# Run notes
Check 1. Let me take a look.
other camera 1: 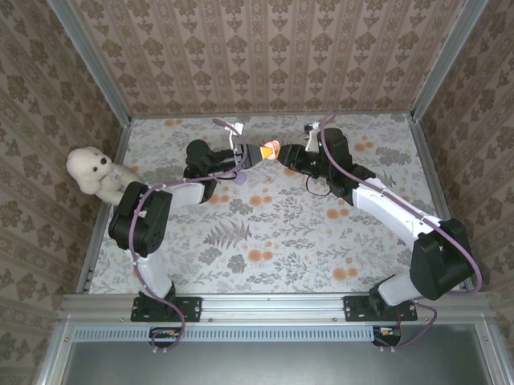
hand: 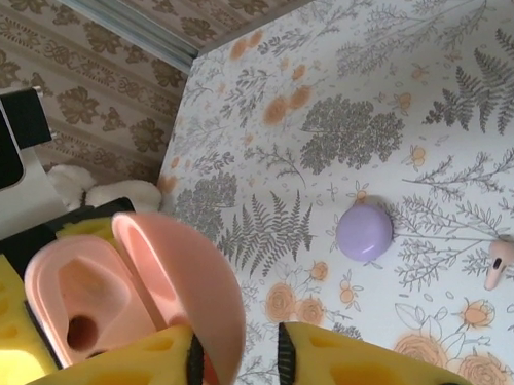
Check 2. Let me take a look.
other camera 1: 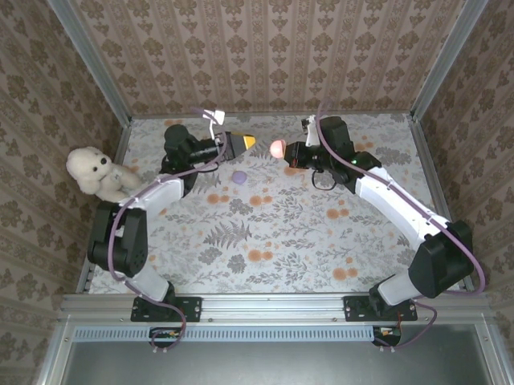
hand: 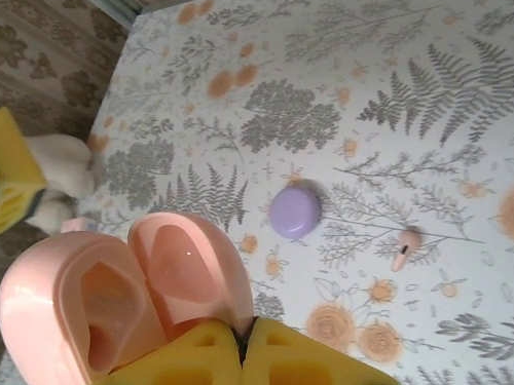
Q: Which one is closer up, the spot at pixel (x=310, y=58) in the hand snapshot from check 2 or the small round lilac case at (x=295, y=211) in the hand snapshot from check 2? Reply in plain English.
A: Looks like the small round lilac case at (x=295, y=211) in the hand snapshot from check 2.
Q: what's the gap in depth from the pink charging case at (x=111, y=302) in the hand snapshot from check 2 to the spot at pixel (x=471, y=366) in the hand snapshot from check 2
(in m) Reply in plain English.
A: By about 0.19 m.
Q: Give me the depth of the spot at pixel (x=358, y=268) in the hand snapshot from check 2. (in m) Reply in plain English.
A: Depth: 0.34 m.
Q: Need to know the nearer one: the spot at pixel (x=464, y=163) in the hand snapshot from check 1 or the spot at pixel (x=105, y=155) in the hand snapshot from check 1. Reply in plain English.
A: The spot at pixel (x=464, y=163) in the hand snapshot from check 1 is closest.
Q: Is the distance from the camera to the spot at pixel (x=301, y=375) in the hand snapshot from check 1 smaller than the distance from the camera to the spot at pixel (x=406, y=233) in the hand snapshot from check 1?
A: Yep
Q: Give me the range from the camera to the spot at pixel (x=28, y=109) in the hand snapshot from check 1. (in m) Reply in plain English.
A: Looks like 0.15 m.
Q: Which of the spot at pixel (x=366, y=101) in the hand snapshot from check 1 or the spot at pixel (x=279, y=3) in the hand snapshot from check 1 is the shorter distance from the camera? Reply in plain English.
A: The spot at pixel (x=366, y=101) in the hand snapshot from check 1.
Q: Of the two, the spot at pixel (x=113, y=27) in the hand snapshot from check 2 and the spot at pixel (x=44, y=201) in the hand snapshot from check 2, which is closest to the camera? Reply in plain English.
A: The spot at pixel (x=44, y=201) in the hand snapshot from check 2.
